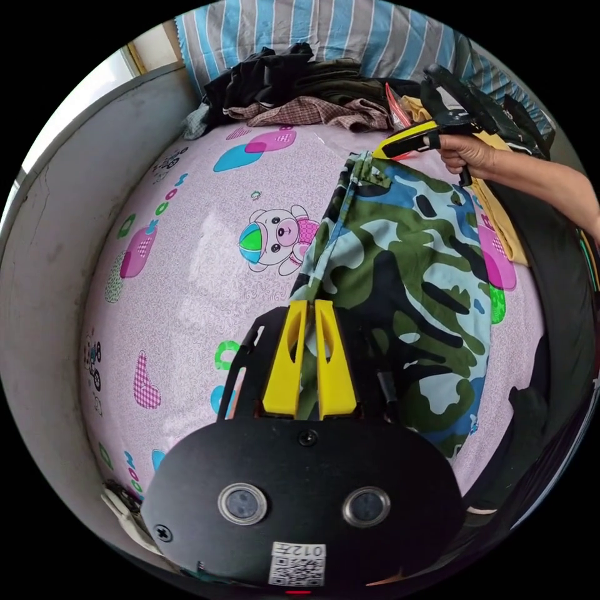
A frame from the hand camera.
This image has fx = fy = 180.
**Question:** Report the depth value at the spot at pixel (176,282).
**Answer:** The spot at pixel (176,282) is at a depth of 261 millimeters.

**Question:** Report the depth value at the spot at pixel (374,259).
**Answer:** The spot at pixel (374,259) is at a depth of 215 millimeters.

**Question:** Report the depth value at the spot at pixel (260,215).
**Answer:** The spot at pixel (260,215) is at a depth of 271 millimeters.

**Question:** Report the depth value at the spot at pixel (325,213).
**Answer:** The spot at pixel (325,213) is at a depth of 239 millimeters.

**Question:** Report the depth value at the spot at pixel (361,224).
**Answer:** The spot at pixel (361,224) is at a depth of 221 millimeters.

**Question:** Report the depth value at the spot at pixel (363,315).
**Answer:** The spot at pixel (363,315) is at a depth of 202 millimeters.

